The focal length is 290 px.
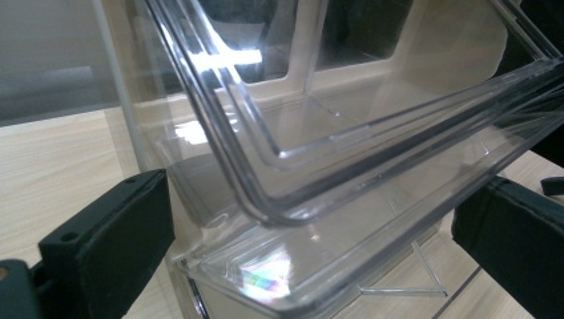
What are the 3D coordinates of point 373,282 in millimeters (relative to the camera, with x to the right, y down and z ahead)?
(81, 109, 252)

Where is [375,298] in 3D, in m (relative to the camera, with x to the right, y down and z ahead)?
(0.080, 0.118, 0.242)

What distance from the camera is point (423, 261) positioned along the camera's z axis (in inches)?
10.55

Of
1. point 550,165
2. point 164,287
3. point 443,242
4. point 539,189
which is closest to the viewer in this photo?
point 164,287

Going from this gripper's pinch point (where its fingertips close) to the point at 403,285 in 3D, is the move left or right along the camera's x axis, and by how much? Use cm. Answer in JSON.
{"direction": "right", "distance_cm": 9.9}

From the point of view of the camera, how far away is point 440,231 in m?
0.304

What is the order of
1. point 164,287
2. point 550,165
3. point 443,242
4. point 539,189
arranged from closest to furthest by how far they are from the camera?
point 164,287
point 443,242
point 539,189
point 550,165

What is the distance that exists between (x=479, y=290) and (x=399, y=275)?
0.074m

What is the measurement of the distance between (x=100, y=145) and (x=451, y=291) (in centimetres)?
39.4

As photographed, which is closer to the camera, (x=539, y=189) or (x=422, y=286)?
(x=422, y=286)

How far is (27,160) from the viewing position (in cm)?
30.0

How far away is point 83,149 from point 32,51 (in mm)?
1234

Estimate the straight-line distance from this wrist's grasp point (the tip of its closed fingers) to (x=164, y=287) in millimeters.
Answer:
173

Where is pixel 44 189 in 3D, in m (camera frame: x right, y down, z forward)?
(-0.228, 0.030, 0.276)

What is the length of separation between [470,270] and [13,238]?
406 millimetres

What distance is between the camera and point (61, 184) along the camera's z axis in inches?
11.16

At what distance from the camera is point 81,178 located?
0.960 ft

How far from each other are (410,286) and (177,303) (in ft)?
0.645

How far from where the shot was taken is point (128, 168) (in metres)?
0.312

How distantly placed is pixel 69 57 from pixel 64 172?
1274 millimetres

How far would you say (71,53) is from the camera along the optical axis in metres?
1.245

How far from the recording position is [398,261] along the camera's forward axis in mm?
270

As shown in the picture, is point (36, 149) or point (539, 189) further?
point (539, 189)

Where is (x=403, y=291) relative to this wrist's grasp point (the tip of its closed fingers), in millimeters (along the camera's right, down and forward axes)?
(96, 109, 135)

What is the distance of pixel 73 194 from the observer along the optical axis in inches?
10.89
